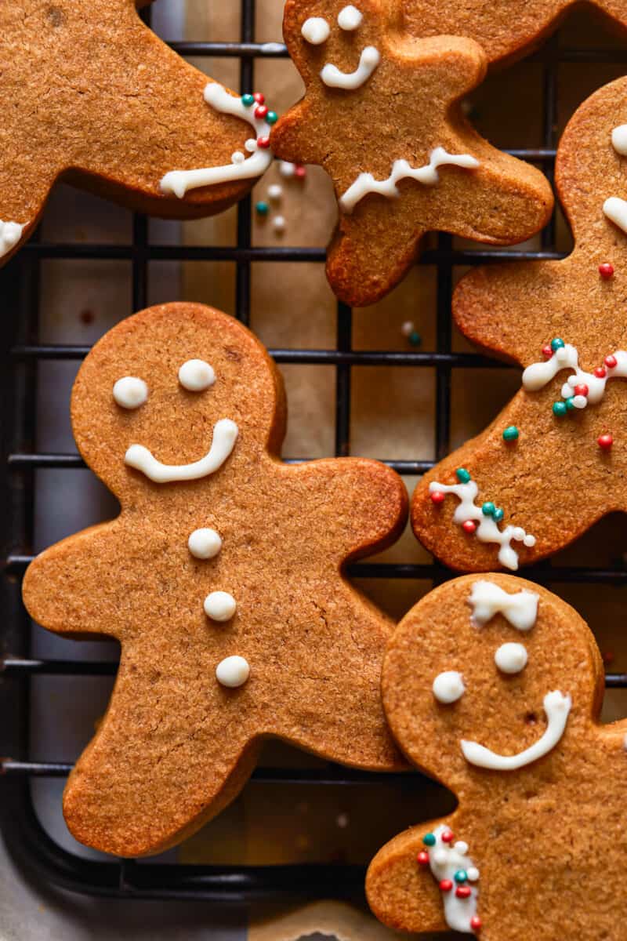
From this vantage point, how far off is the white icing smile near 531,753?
25.6 cm
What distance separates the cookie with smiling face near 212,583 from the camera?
26.7 cm
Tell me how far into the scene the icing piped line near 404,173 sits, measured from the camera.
26.6 cm
